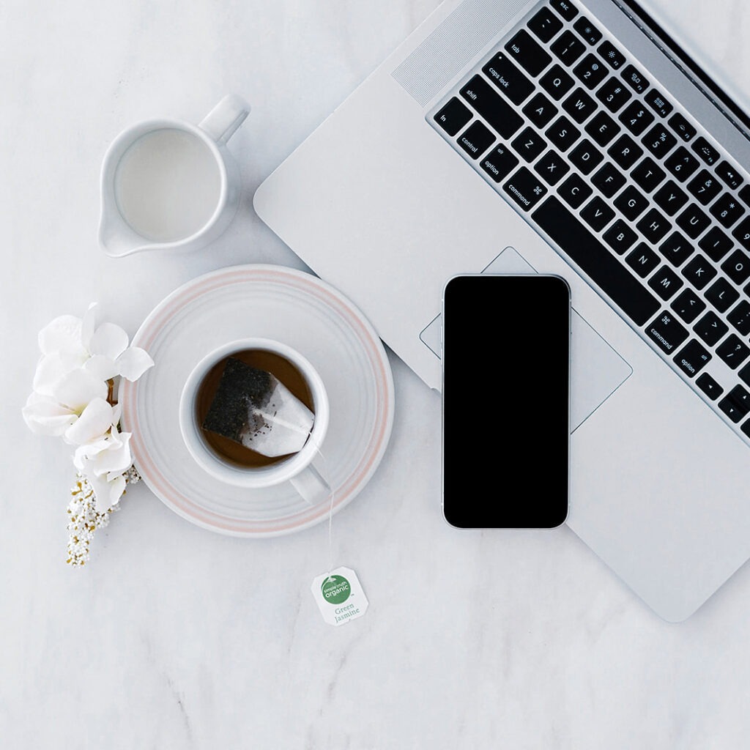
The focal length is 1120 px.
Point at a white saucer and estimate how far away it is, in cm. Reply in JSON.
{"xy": [286, 324], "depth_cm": 66.3}
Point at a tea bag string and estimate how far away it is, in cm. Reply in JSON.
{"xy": [331, 511], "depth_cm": 66.1}
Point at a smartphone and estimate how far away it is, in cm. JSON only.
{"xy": [505, 402], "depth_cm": 66.1}
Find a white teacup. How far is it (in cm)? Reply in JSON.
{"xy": [272, 472], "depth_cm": 64.0}
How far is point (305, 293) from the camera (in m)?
0.659
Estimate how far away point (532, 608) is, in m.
0.686
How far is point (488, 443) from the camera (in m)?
0.664
